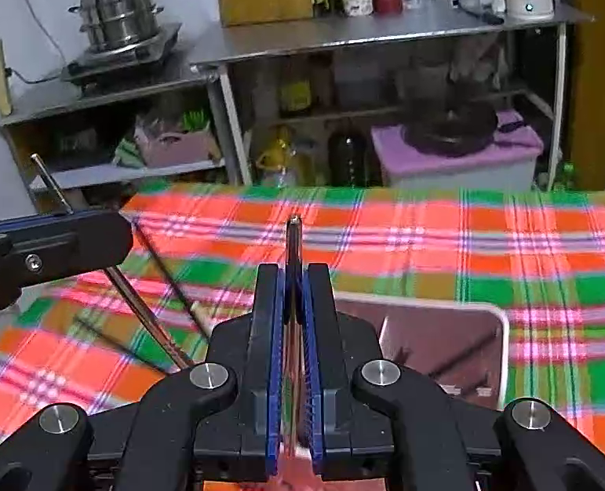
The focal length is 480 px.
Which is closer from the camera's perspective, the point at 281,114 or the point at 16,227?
the point at 16,227

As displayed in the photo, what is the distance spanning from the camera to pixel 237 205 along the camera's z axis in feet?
2.156

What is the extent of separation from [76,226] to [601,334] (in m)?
0.421

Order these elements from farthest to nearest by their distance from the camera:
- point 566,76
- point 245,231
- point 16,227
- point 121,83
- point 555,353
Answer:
point 566,76 > point 121,83 > point 245,231 > point 555,353 > point 16,227

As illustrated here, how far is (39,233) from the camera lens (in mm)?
128

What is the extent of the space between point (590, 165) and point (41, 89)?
6.376 feet

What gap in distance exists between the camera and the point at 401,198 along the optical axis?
2.004 ft

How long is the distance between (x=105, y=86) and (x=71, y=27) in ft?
1.747

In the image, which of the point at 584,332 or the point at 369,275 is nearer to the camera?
the point at 584,332

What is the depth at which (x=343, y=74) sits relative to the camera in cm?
156.4

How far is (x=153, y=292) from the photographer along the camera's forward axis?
52.0 centimetres

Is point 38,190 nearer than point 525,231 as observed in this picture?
No

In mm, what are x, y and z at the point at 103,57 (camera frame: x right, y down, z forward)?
(-578, -526, 1236)

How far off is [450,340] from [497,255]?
0.815 ft

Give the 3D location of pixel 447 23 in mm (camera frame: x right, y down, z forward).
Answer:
(423, -618, 1228)

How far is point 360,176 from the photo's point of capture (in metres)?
1.805

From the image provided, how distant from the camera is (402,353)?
0.994ft

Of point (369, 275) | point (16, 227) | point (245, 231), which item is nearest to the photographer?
point (16, 227)

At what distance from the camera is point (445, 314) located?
0.915 ft

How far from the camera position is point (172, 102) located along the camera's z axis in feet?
4.329

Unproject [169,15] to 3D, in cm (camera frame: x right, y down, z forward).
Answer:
(-47.9, -80.9, 153.5)

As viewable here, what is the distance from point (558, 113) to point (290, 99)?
89.7 cm

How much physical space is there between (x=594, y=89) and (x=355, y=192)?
1228 millimetres
